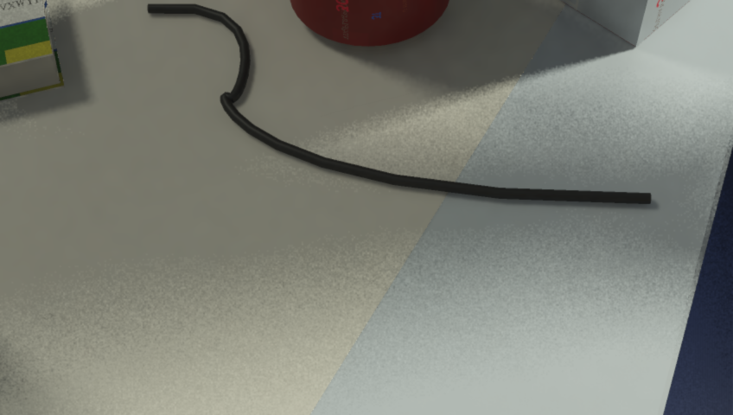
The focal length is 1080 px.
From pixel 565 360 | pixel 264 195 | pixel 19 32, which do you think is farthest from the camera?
pixel 19 32

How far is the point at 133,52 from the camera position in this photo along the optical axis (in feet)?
1.575

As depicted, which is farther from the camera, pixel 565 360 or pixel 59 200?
pixel 59 200

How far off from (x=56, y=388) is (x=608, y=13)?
10.92 inches

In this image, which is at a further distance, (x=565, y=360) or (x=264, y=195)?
(x=264, y=195)

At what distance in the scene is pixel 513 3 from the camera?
0.493 metres

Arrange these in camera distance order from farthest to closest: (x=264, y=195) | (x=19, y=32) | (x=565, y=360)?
(x=19, y=32), (x=264, y=195), (x=565, y=360)

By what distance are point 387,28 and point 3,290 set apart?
19.0 cm

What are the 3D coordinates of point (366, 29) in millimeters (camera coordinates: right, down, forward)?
(0, -76, 462)

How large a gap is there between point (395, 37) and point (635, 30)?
0.104 meters

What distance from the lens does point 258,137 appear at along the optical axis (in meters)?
0.446

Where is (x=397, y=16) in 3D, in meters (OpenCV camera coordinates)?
(0.013, -0.081, 0.459)

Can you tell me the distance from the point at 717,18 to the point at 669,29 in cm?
2.4

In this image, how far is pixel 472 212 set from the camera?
425 mm

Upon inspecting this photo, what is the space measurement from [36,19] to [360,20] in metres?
0.139

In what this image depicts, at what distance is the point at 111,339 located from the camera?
395 millimetres

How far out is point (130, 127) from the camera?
1.490 ft

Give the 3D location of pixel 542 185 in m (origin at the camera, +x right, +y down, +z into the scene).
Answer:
(0.070, -0.009, 0.432)

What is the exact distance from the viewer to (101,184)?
43.7 cm

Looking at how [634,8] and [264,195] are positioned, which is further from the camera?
[634,8]

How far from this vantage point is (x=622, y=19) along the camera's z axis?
0.469 meters

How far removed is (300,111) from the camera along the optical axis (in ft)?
1.500

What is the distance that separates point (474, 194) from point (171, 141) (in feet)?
0.418
